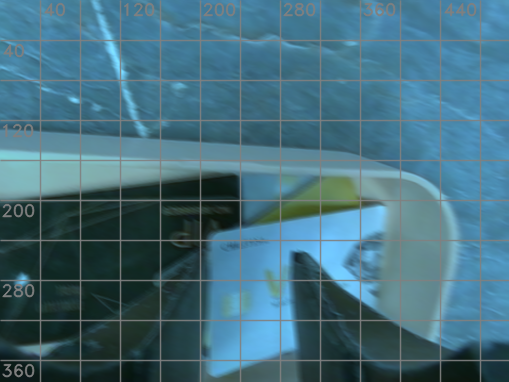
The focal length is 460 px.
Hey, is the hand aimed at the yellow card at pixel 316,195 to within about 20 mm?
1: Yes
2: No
2
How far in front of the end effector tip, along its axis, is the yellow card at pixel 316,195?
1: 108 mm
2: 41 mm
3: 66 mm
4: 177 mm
2
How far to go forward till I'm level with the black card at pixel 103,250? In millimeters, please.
10 mm
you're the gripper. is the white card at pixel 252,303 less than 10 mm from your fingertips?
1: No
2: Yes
1
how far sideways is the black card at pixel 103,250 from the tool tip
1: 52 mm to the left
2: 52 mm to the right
1
